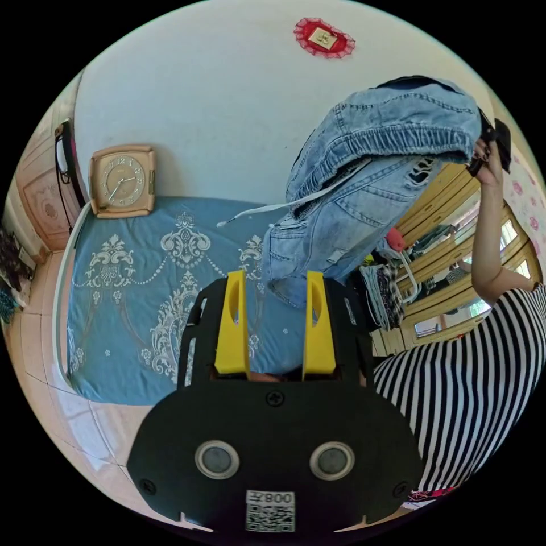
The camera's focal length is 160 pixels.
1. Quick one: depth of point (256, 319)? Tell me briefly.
Depth: 62.6 centimetres.
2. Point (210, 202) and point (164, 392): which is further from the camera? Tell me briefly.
Point (210, 202) is farther.
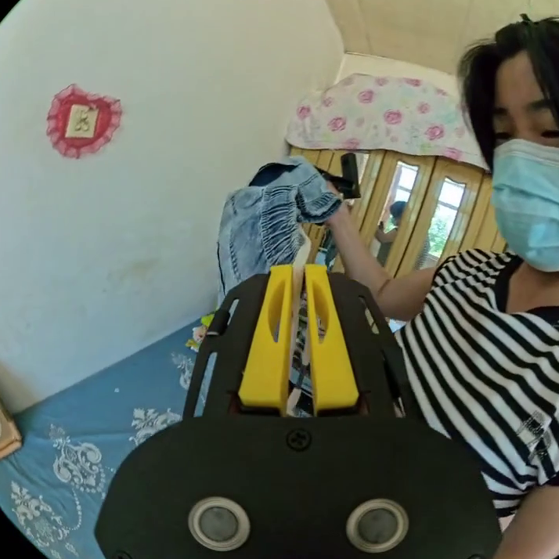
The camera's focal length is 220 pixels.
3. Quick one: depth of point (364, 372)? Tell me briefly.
Depth: 6.7 centimetres.
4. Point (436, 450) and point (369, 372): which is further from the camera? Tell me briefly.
Point (369, 372) is farther.
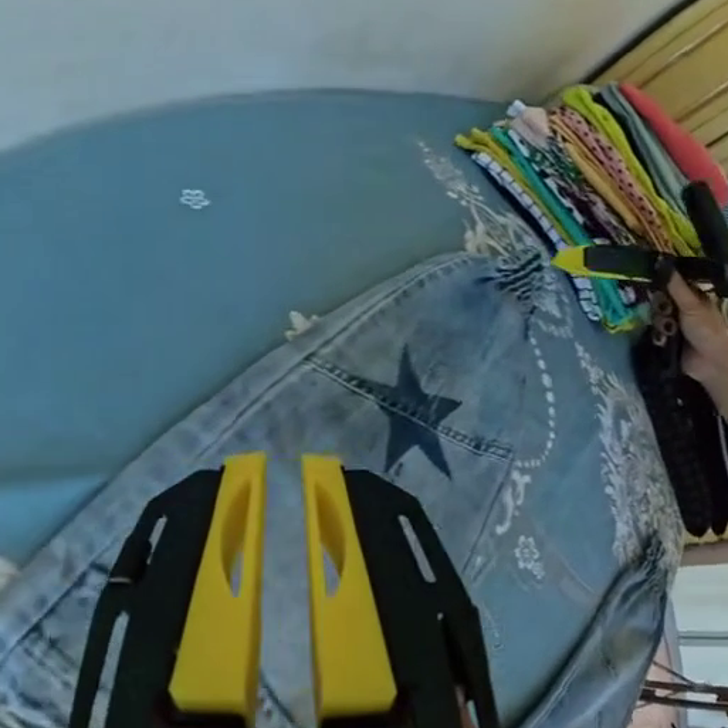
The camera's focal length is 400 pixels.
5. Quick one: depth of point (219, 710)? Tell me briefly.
Depth: 4.4 centimetres.
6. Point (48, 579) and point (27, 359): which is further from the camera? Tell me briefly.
Point (27, 359) is farther.
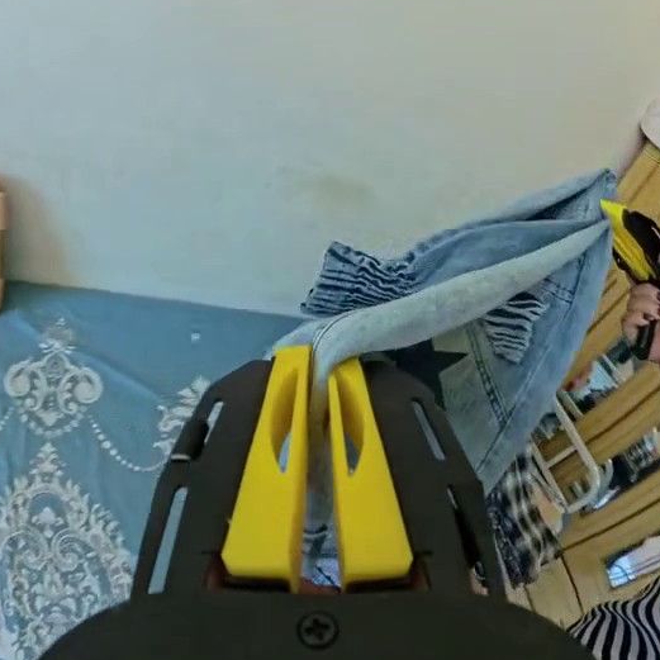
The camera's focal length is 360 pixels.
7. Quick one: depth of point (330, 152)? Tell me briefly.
Depth: 80.1 centimetres.
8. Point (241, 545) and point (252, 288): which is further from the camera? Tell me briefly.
Point (252, 288) is farther.
